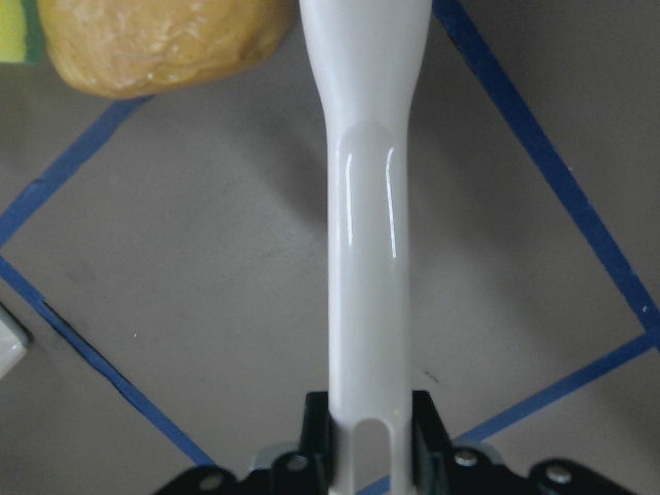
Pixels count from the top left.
Q1. What's the depth of the spot at 463,481 in this frame?
A1. 10.5 cm.

Q2. I'd like the distance from the camera to the spot at 488,323.
A2. 23.3 cm.

Q3. Tell me if the spot at 506,399 is nearer to the camera than 19 cm. Write 1 for yes and 0 for no.
A3. 0

Q4. Given the spot at 296,377 and the spot at 349,164, return the one closer to the camera.
A4. The spot at 349,164.

Q5. If I'm looking through this camera, how far away is the spot at 97,423?
A5. 27.3 cm.

Q6. depth of the spot at 592,18
A6. 18.5 cm.

